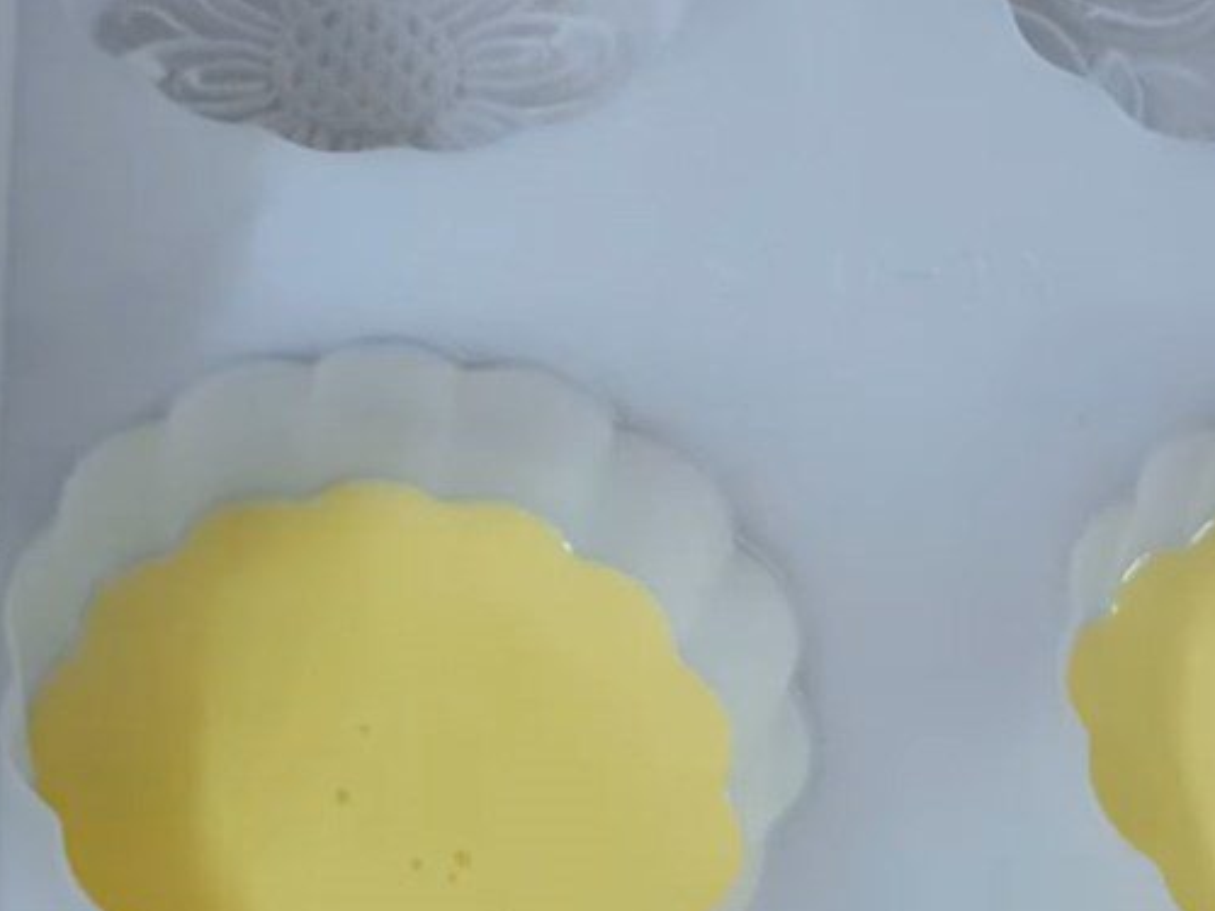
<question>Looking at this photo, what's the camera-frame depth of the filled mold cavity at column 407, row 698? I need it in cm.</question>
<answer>I'd estimate 34.9 cm.</answer>
